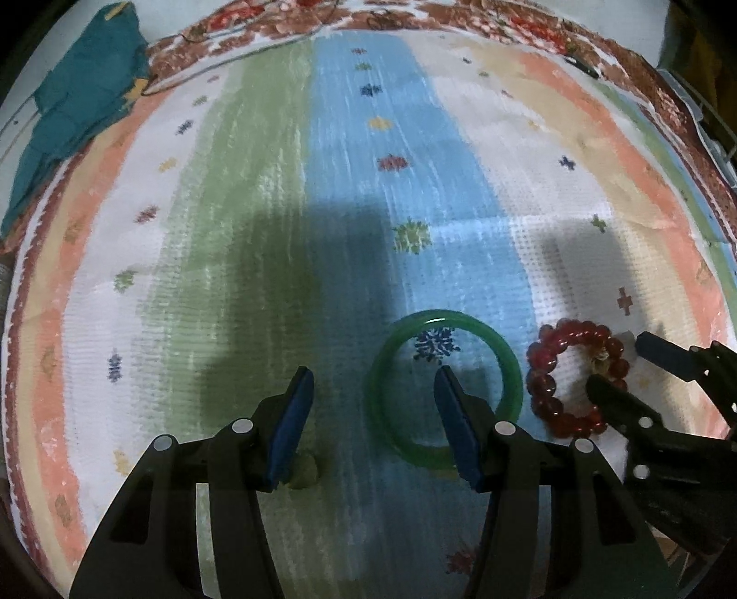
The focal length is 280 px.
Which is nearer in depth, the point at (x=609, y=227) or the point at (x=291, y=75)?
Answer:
The point at (x=609, y=227)
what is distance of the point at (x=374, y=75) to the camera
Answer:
218mm
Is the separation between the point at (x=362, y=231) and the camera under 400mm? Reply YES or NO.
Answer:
YES
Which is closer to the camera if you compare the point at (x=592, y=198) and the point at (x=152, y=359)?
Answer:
The point at (x=152, y=359)
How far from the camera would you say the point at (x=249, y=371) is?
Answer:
123mm
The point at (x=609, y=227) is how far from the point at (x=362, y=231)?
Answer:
182mm
